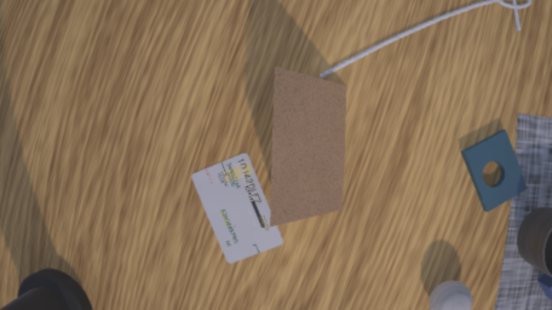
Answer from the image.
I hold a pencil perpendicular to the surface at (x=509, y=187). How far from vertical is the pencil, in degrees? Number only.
1

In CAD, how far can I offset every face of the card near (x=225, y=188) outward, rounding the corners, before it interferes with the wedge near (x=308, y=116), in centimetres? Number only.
0.6

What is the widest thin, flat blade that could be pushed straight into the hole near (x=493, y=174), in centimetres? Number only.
2.4

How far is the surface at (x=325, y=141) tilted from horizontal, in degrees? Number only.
55

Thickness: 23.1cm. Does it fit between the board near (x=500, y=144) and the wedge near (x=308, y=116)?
nope

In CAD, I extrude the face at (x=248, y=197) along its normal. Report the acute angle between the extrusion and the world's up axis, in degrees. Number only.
0

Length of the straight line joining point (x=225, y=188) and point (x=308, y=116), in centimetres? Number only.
10.2

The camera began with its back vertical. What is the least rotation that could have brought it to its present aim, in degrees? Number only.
86

